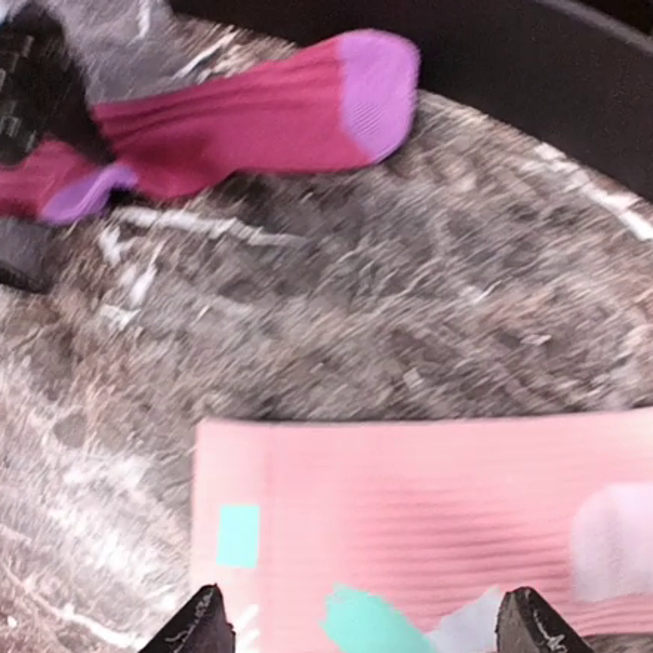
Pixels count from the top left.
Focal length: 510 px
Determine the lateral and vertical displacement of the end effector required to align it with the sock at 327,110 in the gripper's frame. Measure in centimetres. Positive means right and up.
-1.9, 9.7
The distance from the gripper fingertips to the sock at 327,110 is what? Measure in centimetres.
20.0
